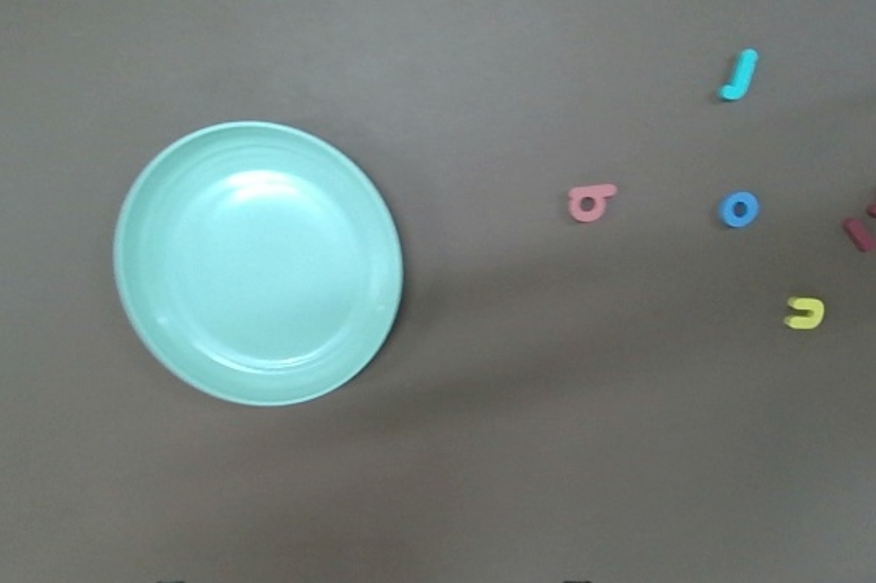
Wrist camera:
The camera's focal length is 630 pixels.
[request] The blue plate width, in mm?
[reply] 198mm
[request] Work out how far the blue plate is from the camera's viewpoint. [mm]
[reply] 454mm
